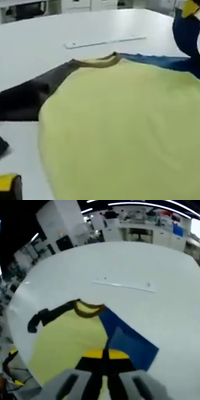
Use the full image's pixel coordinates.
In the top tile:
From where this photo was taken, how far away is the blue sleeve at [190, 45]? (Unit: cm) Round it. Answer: Approximately 41 cm.
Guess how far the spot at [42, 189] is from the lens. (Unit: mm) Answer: About 209 mm from the camera.
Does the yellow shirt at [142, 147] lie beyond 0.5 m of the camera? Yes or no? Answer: No.
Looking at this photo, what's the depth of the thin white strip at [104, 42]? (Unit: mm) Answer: Around 622 mm.
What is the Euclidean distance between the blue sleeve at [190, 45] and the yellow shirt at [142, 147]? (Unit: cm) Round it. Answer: 29 cm
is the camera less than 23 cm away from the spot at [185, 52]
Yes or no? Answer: No.
